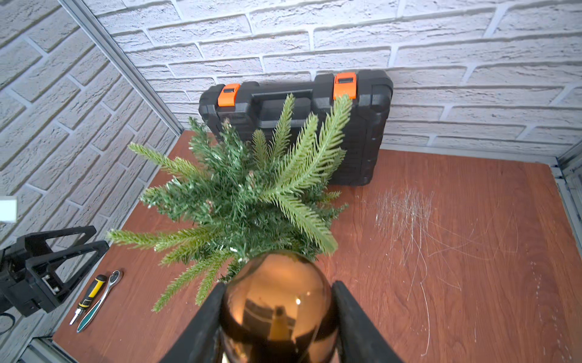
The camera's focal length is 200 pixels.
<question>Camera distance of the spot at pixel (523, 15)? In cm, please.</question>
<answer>33.7 centimetres</answer>
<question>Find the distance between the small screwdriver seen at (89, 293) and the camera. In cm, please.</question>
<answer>55.7 centimetres</answer>
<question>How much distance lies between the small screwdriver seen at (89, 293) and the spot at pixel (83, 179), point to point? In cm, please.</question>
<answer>30.9 centimetres</answer>
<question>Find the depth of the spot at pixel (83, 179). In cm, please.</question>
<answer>62.2 centimetres</answer>
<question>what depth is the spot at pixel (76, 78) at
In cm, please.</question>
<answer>58.3 centimetres</answer>
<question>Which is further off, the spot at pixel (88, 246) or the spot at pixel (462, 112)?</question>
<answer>the spot at pixel (462, 112)</answer>
